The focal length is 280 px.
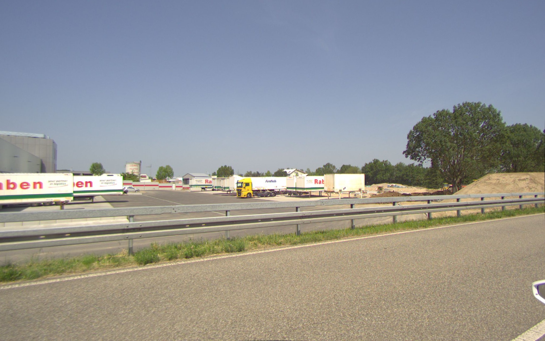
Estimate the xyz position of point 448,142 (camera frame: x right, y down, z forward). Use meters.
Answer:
(21.19, -3.52, 34.07)

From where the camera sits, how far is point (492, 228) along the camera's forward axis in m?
8.29

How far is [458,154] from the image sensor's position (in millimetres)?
39231

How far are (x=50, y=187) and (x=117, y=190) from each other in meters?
17.5

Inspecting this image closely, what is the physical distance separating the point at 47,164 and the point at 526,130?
103m

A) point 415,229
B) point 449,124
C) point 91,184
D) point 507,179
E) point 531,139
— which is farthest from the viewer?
point 531,139

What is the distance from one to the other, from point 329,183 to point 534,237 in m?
38.9

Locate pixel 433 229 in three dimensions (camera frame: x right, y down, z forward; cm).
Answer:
(453, 156, 799)

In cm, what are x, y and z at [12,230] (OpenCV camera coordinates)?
(-1709, 362, 1821)

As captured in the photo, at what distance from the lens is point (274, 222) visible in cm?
677

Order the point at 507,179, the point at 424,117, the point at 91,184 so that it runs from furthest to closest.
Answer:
the point at 91,184 > the point at 424,117 > the point at 507,179

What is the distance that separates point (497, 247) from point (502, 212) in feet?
24.8

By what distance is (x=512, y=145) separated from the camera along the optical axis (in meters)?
48.3

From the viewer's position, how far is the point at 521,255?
5390 millimetres

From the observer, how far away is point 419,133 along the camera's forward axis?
38270mm

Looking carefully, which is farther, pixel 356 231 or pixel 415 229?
pixel 415 229

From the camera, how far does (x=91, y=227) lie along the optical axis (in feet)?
63.2

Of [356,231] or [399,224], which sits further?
[399,224]

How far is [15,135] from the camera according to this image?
219ft

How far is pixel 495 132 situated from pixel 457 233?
3395cm

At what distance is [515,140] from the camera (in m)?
48.1

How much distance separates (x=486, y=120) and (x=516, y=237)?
3370 cm

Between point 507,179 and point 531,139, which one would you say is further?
point 531,139
